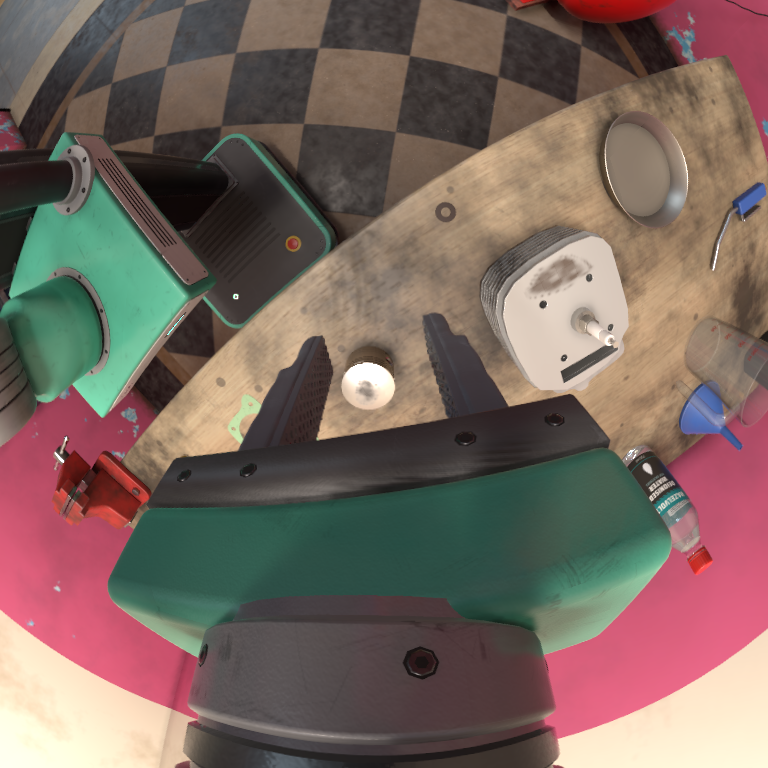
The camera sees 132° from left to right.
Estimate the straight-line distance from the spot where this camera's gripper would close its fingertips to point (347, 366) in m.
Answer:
0.169

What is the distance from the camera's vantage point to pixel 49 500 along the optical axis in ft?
2.517

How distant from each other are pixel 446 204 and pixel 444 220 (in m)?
0.017

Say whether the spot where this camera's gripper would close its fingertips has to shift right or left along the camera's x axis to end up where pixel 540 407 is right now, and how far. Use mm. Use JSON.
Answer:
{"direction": "right", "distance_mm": 41}

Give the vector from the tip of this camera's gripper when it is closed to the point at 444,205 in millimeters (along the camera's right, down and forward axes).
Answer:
(64, -154, 109)

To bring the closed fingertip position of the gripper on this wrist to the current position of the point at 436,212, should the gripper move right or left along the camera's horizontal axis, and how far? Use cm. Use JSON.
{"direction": "right", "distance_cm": 5.6}

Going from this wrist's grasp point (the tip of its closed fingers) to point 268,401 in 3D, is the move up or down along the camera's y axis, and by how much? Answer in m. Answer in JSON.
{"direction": "down", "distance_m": 0.029}

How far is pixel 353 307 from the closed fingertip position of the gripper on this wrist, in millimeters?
177

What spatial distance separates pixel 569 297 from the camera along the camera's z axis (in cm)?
26.9

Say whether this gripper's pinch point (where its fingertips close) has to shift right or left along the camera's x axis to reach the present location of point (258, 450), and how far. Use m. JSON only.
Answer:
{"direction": "left", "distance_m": 0.027}

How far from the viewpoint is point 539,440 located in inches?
2.47

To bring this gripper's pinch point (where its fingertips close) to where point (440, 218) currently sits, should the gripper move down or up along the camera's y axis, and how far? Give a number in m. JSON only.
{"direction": "up", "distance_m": 0.142}

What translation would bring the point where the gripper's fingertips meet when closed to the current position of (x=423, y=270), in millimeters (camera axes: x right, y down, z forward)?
(45, -95, 145)

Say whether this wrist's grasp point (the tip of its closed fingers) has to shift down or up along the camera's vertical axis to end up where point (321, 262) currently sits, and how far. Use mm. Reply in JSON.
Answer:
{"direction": "up", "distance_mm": 103}

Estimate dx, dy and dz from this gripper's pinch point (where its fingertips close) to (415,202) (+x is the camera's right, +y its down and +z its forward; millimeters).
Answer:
(35, -156, 110)

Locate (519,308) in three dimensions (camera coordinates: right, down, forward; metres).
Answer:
(0.121, -0.067, 0.277)

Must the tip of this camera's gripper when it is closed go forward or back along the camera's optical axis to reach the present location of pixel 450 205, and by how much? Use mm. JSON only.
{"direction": "forward", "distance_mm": 109}

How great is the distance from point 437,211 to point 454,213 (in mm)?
17

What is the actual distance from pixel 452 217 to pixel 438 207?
0.057ft

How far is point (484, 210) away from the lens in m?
0.296
